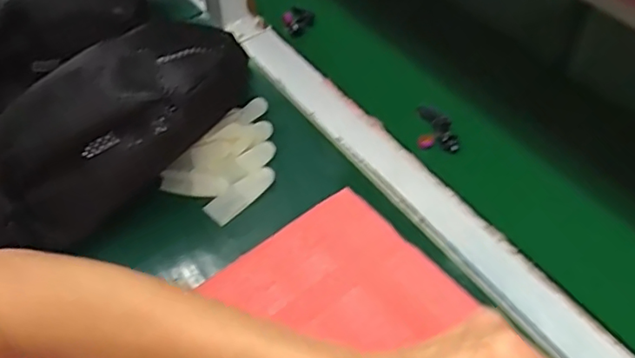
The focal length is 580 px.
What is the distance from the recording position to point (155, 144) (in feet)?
1.393

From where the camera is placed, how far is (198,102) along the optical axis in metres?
0.428

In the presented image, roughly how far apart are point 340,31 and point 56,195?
0.326m

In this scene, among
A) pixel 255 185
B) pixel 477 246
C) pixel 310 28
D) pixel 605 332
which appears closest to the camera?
pixel 605 332

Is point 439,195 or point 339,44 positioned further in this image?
point 339,44

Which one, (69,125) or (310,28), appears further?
(310,28)

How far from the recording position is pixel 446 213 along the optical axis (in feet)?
1.451

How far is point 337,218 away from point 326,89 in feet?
0.510

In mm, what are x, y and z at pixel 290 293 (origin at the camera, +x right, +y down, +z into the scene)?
(-18, 78, 398)

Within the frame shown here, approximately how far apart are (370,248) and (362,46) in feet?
0.885

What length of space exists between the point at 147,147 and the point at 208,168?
2.58 inches

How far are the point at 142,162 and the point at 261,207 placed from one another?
0.315 ft

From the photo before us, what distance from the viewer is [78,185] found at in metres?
0.416

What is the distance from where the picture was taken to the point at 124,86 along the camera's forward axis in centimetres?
40.2

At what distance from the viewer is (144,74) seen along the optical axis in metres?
0.409

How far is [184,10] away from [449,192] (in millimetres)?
346

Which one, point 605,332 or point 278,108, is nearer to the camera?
point 605,332

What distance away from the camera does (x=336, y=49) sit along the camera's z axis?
0.606 m

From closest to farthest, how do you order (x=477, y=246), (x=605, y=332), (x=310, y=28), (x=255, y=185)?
(x=605, y=332)
(x=477, y=246)
(x=255, y=185)
(x=310, y=28)

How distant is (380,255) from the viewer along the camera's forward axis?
40.9 centimetres

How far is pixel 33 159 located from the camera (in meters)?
0.397

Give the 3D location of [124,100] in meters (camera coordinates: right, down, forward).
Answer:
(-0.133, -0.054, 0.402)

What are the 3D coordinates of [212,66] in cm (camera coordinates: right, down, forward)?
(-7.8, -8.4, 43.4)
